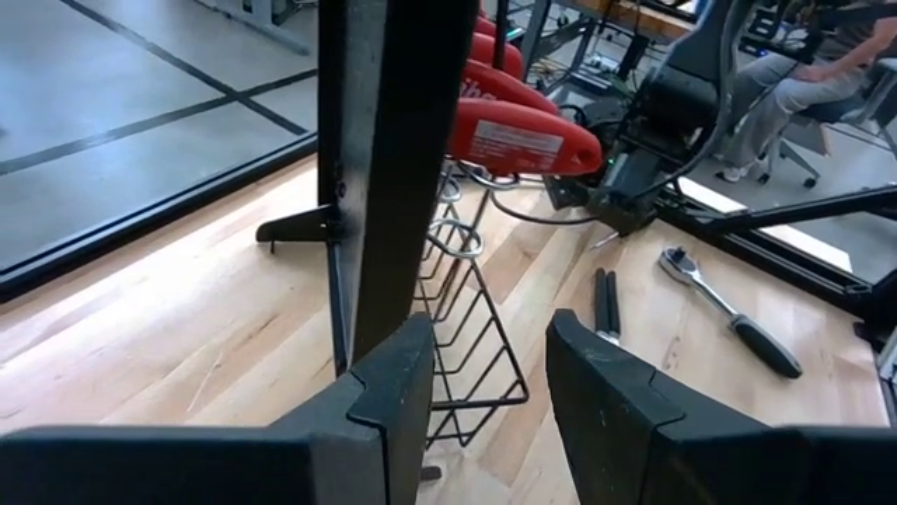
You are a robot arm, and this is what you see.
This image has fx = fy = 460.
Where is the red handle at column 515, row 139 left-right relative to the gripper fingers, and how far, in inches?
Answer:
0.5 inches to the right
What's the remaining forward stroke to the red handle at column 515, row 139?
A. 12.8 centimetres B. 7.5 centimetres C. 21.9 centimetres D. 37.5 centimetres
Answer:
B.
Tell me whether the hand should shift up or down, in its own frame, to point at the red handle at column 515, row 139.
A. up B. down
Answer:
A.
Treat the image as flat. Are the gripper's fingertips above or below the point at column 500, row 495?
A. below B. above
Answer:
B.
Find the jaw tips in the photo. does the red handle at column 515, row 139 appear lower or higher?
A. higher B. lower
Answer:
A.
